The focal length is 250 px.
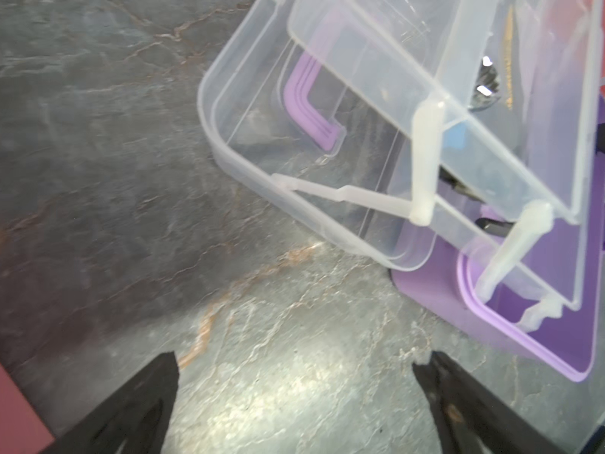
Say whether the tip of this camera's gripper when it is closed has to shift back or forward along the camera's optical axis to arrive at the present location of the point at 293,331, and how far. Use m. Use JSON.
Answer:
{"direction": "forward", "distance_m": 0.085}

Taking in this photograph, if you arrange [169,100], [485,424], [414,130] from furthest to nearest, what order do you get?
[169,100]
[414,130]
[485,424]

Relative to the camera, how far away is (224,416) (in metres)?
0.157

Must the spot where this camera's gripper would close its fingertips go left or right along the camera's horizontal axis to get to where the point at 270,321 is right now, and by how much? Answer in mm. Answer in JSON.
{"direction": "left", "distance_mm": 19}

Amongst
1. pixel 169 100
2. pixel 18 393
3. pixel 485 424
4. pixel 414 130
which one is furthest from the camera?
pixel 169 100

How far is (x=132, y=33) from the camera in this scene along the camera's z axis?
156 millimetres

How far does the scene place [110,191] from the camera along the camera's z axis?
0.470ft

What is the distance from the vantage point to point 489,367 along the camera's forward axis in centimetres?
26.3

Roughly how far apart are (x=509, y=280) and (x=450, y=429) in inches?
4.00

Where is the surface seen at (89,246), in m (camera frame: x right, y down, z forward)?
(-0.118, 0.010, 0.137)

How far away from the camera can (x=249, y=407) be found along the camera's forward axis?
0.164m

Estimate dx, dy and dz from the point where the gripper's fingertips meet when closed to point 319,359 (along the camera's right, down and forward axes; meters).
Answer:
(0.015, 0.041, 0.092)

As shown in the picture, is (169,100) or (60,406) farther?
(169,100)

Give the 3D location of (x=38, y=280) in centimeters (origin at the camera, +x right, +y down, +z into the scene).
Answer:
(-13.6, 2.6, 12.7)

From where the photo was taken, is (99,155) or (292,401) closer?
(99,155)

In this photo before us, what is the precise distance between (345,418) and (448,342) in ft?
0.396

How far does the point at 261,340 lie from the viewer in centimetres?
17.1

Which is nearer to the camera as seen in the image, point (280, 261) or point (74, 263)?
point (74, 263)

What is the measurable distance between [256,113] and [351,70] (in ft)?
0.377

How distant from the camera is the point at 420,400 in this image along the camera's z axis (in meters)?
0.222

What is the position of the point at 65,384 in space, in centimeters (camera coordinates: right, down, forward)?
(-12.2, 7.6, 12.7)

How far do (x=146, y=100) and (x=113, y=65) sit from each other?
0.083ft

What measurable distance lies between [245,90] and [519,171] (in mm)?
167

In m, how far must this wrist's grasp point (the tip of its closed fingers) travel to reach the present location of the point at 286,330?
0.086

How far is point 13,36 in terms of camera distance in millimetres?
131

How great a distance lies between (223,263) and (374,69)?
0.434ft

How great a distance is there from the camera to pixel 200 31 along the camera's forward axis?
0.174 meters
